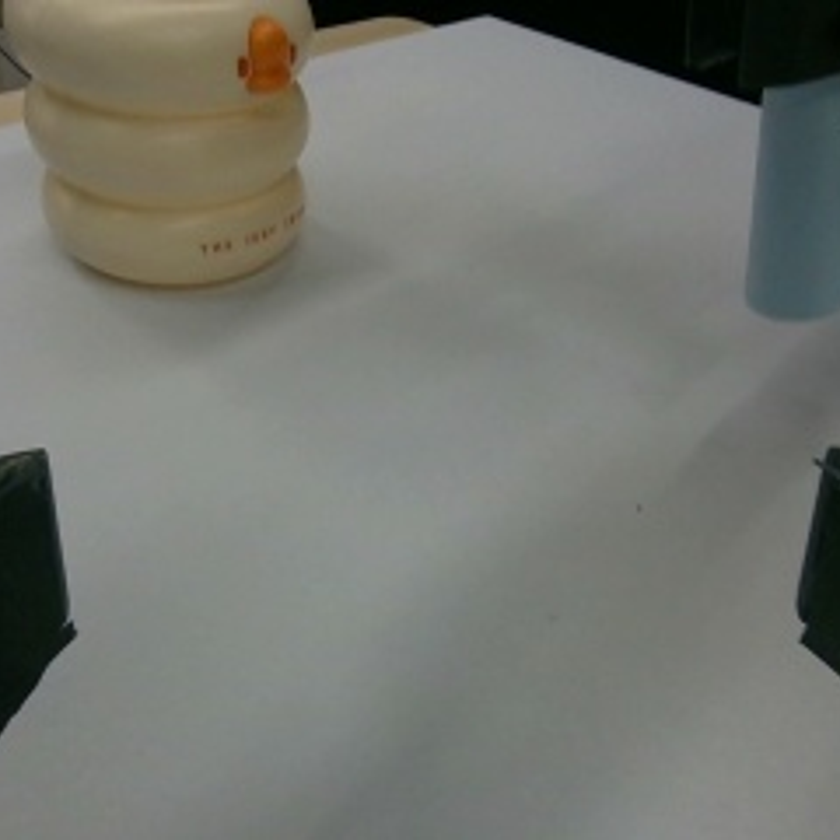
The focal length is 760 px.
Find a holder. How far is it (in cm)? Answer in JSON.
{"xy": [166, 148], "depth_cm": 24.5}
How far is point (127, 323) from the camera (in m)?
0.268
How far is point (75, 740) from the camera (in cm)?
16.0
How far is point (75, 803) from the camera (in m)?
0.150
